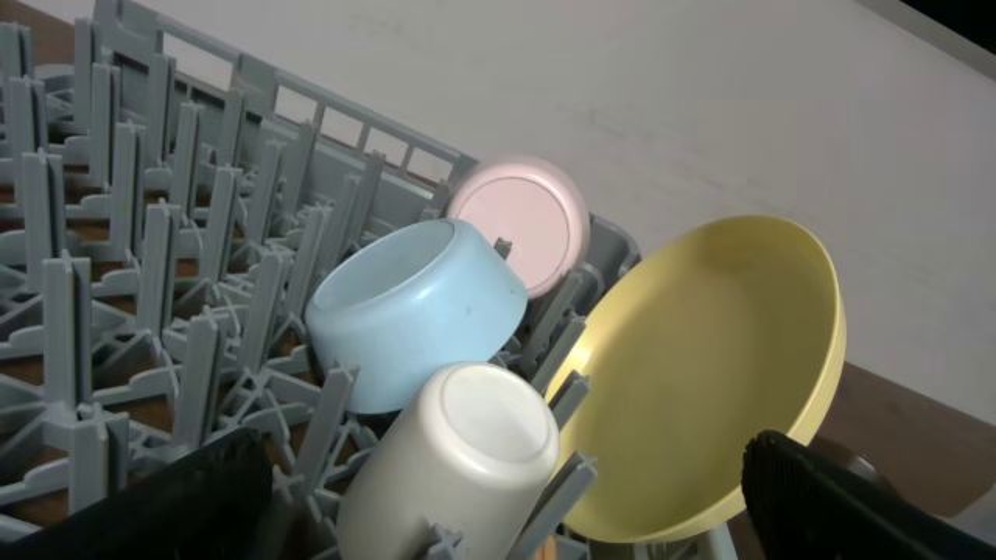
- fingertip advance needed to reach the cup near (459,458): 0.05 metres.
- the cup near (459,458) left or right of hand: Left.
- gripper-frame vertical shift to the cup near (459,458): Down: 0.05 metres.
